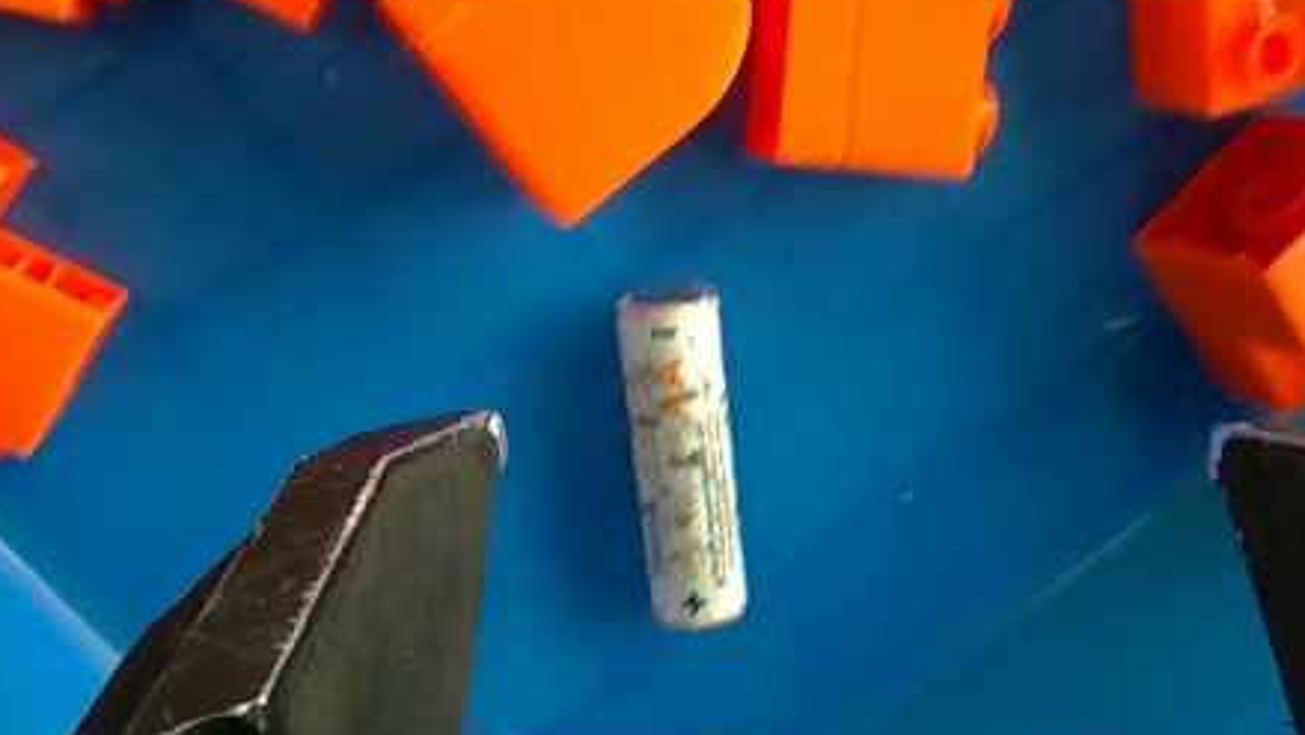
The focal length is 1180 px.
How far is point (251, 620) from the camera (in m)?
0.07
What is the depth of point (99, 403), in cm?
14.0
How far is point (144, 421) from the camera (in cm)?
14.2
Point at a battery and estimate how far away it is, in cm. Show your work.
Pixel: (670, 370)
Opposite edges: (665, 292), (698, 630)
Size in the image = √((698 - 665)² + (630 - 292)²) = 340 px
Physical size ≈ 4.7 cm
Depth = focal length · physical size / size in the image = 1180 · 4.7 / 340 = 16.3 cm
